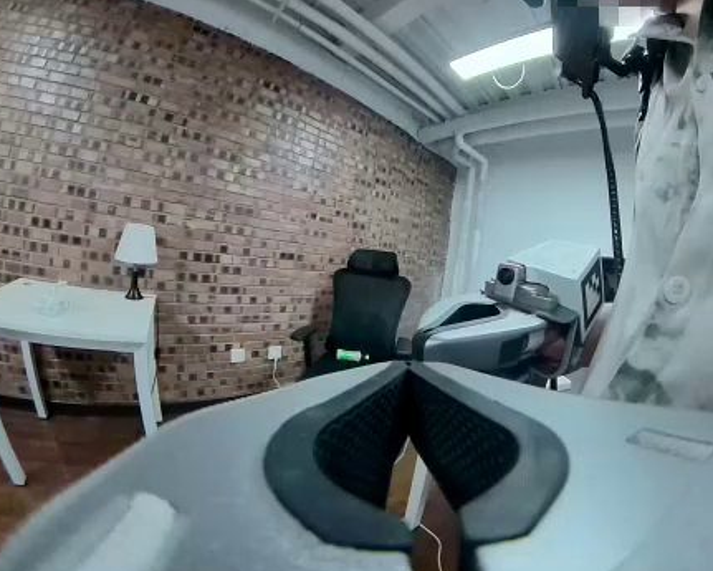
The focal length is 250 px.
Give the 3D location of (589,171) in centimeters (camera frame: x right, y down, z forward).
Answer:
(201.1, -94.4, 144.3)

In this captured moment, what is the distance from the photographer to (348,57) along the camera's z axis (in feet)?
4.30

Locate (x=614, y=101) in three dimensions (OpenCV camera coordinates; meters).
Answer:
(1.867, -1.307, 0.917)

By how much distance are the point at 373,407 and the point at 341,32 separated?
74.19 inches

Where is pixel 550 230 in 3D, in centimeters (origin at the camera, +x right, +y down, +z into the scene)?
(170.6, -44.3, 176.6)

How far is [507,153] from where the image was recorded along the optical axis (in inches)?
78.48

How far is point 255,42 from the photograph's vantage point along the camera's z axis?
44.09 inches

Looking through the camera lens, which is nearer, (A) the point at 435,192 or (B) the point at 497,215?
(B) the point at 497,215

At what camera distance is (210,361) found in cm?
146.8

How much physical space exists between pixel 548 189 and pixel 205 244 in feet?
8.85

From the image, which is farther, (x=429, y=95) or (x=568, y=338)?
(x=429, y=95)

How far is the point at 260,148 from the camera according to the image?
137.6 cm

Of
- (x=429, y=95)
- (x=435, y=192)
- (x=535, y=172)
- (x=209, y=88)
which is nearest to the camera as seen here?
(x=209, y=88)

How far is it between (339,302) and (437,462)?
153.8cm

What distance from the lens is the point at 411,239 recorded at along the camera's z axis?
2.37m

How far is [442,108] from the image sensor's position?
177.4 centimetres

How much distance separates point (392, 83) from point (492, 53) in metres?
0.91

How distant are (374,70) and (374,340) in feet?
6.44

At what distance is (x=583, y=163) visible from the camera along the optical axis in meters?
1.47

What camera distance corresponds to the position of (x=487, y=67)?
977mm

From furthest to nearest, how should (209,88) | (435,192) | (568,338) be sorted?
1. (435,192)
2. (209,88)
3. (568,338)

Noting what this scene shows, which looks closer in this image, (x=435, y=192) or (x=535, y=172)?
(x=535, y=172)

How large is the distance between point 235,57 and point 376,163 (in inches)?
51.11
